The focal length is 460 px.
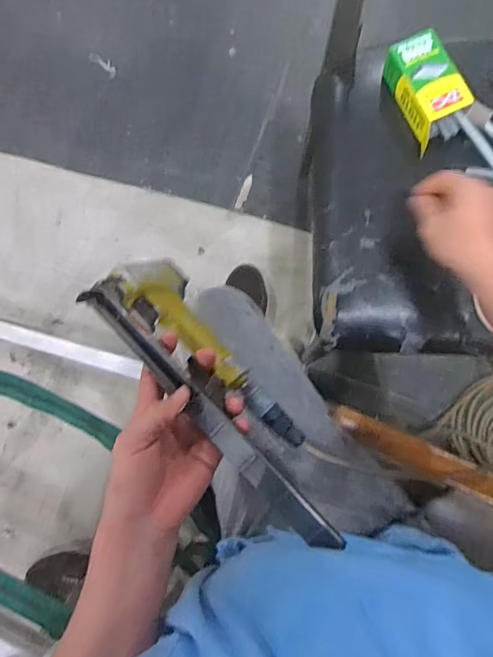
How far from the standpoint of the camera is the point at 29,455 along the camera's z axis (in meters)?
1.101

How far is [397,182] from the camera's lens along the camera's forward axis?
63.8 centimetres

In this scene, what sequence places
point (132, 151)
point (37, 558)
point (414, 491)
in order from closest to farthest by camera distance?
point (414, 491) → point (37, 558) → point (132, 151)

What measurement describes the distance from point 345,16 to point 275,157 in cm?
56.3

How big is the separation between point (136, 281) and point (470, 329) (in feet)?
1.448

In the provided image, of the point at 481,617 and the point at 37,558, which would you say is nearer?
the point at 481,617

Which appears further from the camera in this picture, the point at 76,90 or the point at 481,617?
the point at 76,90

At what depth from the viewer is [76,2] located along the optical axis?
50.07 inches

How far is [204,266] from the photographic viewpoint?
114.0cm

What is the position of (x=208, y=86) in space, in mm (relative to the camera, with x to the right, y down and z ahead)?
(-98, -629, 1204)

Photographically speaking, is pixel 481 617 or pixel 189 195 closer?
pixel 481 617

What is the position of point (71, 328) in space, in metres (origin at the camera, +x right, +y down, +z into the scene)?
(-0.431, 0.001, 1.141)

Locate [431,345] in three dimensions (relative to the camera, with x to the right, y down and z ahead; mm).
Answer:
(258, 23, 645)

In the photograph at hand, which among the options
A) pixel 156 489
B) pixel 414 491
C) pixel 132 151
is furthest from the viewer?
pixel 132 151

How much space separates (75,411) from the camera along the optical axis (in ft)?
2.483

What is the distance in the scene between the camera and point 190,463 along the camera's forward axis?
41.3 cm

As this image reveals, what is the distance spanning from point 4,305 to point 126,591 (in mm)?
982

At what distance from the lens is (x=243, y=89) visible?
119.6 centimetres

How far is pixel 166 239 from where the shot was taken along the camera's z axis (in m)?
1.148

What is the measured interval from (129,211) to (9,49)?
618 mm

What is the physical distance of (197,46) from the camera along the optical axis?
48.31 inches

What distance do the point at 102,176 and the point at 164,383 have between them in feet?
3.028

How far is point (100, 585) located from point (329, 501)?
231 mm
